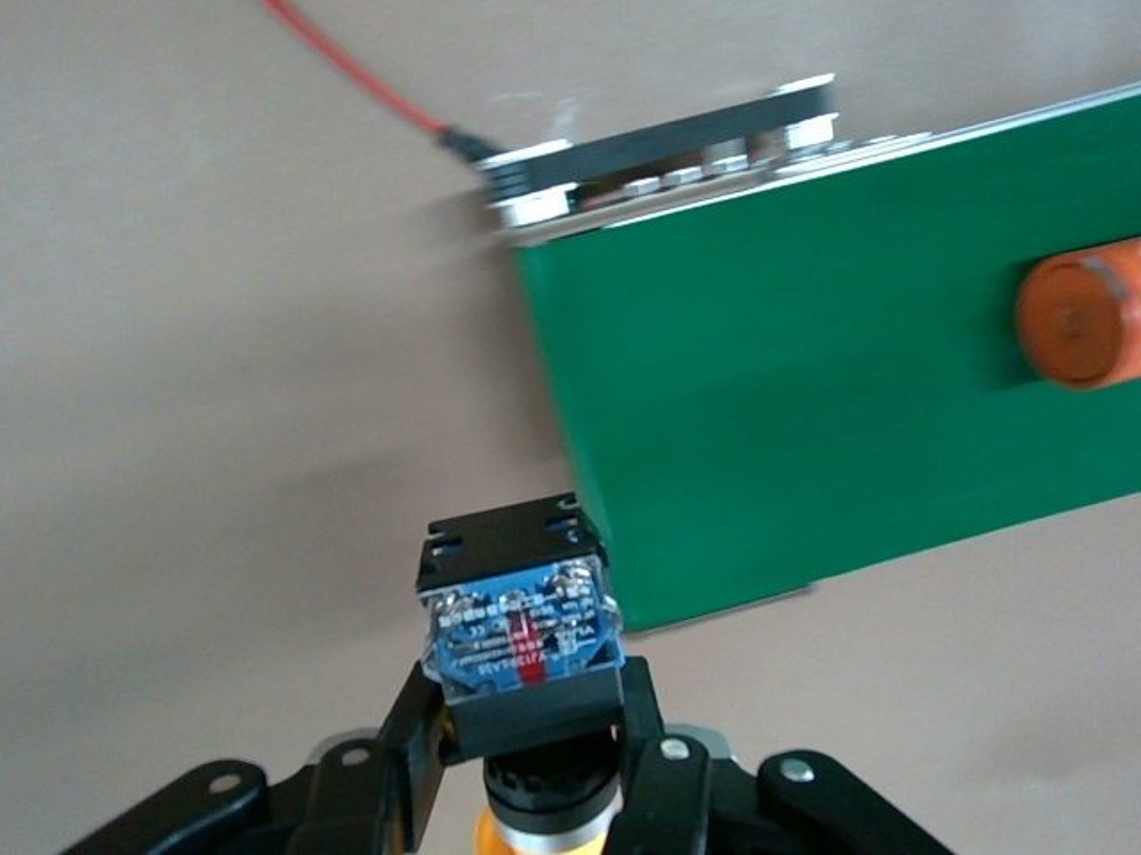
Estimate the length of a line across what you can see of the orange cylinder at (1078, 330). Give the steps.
True size ≈ 4.4 cm
Endpoints: (1078, 252), (1078, 387)
Size in the image = 387 − 252 = 135 px
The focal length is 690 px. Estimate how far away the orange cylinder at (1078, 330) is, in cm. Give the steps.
Distance = focal length × true size / size in the image = 690 × 4.4 / 135 = 22.5 cm
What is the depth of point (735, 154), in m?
0.225
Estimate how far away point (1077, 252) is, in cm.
21.8
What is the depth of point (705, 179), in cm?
21.9
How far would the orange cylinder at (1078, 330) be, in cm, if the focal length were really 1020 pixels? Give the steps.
Distance = focal length × true size / size in the image = 1020 × 4.4 / 135 = 33.2 cm
